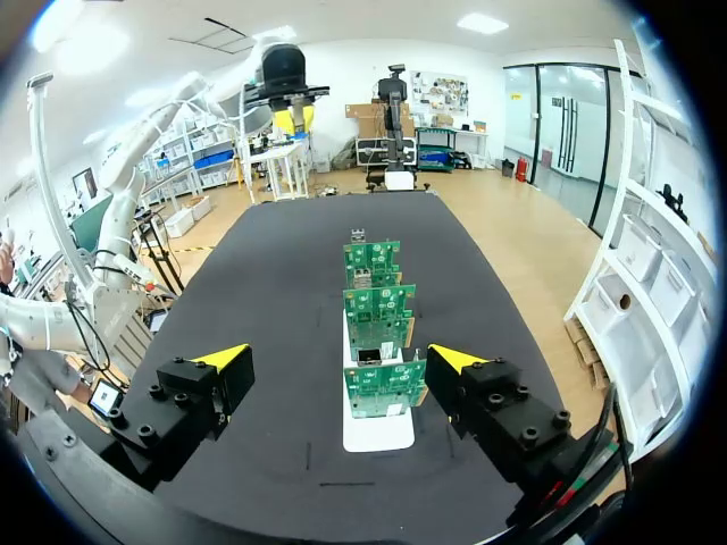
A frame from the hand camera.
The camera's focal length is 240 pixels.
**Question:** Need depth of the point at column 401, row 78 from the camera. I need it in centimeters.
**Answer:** around 310.3 centimeters

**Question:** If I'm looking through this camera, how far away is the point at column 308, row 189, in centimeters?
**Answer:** around 324.7 centimeters

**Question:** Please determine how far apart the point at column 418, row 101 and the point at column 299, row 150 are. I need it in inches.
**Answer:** around 92.1 inches

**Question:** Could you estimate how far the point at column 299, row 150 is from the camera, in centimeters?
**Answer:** around 279.3 centimeters

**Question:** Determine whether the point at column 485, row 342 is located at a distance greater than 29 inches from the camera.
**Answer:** no

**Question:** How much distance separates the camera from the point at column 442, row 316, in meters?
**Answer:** around 0.354 meters

